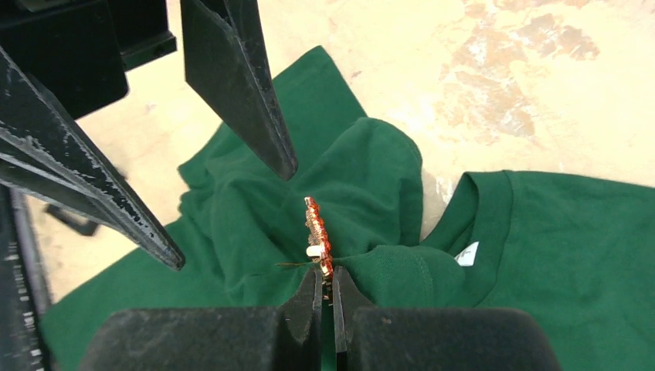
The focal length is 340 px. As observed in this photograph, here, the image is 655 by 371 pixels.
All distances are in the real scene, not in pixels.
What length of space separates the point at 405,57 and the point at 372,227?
0.612 ft

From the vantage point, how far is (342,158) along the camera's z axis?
22.0cm

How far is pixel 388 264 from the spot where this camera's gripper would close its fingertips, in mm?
26

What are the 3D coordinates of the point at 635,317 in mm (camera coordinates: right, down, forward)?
(185, 78, 203)

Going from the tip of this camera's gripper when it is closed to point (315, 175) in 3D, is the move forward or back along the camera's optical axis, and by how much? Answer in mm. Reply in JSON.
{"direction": "forward", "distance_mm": 73}

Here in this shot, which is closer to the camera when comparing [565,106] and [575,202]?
[575,202]

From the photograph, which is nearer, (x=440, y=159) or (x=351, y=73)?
(x=440, y=159)

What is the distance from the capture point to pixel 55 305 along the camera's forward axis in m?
0.320

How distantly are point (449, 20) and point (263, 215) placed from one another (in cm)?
25.1

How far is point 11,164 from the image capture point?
11.6cm

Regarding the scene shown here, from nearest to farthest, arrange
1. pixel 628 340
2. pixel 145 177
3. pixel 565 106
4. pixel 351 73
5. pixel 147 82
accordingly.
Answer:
pixel 628 340
pixel 565 106
pixel 351 73
pixel 145 177
pixel 147 82

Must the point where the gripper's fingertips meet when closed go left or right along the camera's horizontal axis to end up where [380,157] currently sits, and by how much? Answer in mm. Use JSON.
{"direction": "right", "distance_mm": 33}

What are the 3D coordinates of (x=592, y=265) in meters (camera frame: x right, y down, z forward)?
(0.168, 0.049, 0.214)

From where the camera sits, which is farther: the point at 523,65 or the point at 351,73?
the point at 351,73

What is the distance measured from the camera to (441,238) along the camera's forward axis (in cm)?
24.1

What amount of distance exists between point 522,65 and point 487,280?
7.22 inches

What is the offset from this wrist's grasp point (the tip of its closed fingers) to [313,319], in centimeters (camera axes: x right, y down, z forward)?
(-0.3, -0.3, -6.0)

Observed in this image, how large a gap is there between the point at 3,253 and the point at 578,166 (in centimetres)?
55.4

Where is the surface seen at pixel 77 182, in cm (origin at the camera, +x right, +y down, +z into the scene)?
(-7.8, -0.2, 10.1)

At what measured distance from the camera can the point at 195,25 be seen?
0.136 metres

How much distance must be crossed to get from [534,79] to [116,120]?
1.400 feet

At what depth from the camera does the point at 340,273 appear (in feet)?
0.413

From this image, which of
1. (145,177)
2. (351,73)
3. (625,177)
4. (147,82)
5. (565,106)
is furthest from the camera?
(147,82)

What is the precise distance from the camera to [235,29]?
12.5 cm

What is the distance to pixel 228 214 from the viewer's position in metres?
0.199

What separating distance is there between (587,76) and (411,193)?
18.0 cm

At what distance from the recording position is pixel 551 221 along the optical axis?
0.228m
